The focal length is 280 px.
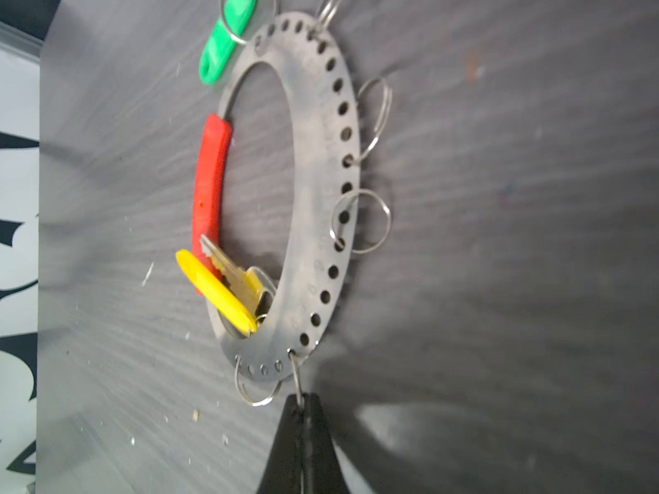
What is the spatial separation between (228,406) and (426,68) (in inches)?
5.76

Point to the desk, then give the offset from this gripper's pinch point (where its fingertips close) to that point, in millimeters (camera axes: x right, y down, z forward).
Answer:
(524, 214), offset (55, -58, -24)

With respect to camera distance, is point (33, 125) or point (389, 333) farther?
point (33, 125)

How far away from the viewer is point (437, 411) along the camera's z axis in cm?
7.7

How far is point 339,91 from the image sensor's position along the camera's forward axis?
0.309 feet

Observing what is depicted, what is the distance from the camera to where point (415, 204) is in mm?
82

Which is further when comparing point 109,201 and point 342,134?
point 109,201

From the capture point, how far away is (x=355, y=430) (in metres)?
0.090

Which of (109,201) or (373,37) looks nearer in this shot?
(373,37)

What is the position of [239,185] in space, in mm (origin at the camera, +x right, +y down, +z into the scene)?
(-43, -27, 126)

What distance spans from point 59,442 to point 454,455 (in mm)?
462

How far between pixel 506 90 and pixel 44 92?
640 millimetres

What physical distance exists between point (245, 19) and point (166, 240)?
4.71 inches

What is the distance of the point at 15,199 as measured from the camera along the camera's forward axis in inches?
17.18

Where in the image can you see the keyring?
(310, 171)

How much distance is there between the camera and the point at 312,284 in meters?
0.094

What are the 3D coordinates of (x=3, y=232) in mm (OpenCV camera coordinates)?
(-567, -24, 423)

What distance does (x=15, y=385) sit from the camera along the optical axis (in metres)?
0.430

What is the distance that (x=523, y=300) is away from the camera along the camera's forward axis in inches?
2.68
